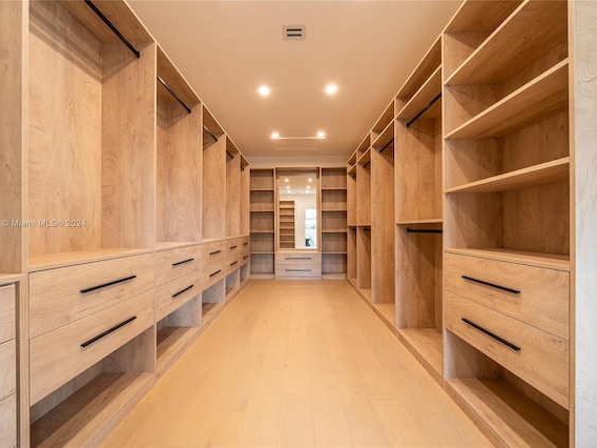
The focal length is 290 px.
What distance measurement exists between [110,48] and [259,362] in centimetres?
230

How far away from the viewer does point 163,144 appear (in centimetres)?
265

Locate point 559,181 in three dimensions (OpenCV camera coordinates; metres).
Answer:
(1.24, -0.20, 1.45)

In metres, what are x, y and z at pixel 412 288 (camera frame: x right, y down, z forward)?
(1.04, 0.59, 2.73)

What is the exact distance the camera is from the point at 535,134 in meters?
1.62

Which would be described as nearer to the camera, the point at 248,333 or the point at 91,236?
the point at 91,236

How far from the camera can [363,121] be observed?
4332 mm

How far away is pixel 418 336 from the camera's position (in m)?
2.52

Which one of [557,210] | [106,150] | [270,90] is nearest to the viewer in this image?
[557,210]

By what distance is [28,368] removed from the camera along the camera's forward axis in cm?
93

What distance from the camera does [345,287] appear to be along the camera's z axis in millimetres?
4872

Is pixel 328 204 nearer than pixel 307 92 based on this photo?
No

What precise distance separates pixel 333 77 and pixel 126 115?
6.76 feet

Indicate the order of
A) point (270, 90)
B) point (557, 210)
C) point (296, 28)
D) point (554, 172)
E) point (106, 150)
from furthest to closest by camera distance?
point (270, 90), point (296, 28), point (106, 150), point (557, 210), point (554, 172)

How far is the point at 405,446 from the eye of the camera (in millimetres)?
1294

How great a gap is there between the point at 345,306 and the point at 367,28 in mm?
2889

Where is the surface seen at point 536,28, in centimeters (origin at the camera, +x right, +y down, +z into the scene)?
(107, -88, 137)

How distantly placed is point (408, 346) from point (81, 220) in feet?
8.03

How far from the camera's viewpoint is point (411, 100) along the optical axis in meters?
2.37

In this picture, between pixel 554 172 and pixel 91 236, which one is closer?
pixel 554 172

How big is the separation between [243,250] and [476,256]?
3.77m

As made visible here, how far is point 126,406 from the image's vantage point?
146cm

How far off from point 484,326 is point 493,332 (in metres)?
0.07
